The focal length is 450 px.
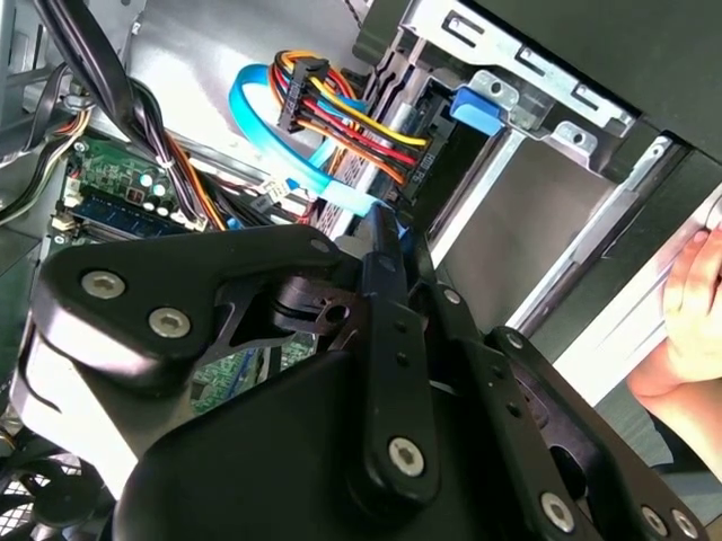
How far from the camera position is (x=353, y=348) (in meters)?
0.091

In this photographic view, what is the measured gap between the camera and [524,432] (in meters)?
0.078

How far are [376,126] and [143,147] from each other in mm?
141

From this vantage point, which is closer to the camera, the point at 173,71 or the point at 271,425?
the point at 271,425

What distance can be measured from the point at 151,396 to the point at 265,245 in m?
0.041

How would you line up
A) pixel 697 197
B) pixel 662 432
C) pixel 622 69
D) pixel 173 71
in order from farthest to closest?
1. pixel 662 432
2. pixel 173 71
3. pixel 697 197
4. pixel 622 69

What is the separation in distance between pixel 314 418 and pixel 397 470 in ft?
0.057

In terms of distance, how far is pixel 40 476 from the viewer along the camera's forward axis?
319 millimetres

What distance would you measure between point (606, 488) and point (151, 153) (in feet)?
0.790

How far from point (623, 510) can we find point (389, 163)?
116 millimetres

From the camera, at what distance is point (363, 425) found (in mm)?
66

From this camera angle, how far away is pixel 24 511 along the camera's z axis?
305mm

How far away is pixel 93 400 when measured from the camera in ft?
0.215

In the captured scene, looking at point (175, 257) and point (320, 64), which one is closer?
point (175, 257)

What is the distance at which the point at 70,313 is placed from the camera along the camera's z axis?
0.064 meters

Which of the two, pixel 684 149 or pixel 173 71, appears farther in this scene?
pixel 173 71

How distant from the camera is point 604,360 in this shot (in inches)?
17.01

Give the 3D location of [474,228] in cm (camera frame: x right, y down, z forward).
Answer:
(7.4, -2.6, 28.7)

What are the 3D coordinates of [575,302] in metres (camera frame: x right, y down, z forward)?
(0.083, 0.013, 0.171)

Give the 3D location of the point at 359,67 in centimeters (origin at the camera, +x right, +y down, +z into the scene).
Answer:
(0.0, -12.7, 28.0)

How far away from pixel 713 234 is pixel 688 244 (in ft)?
0.071

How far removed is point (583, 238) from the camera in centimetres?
16.5

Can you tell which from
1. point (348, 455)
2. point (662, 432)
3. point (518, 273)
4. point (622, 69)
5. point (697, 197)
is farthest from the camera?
point (662, 432)
